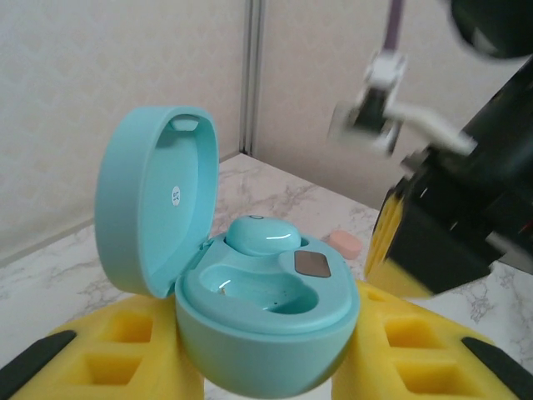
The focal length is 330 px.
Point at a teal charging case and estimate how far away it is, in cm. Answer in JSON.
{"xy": [267, 321], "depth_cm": 5.4}
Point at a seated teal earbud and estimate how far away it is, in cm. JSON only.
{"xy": [252, 235], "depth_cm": 8.6}
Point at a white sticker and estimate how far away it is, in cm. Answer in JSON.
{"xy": [176, 195], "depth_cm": 8.8}
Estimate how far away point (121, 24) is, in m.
0.520
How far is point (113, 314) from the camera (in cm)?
6.5
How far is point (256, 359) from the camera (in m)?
0.054
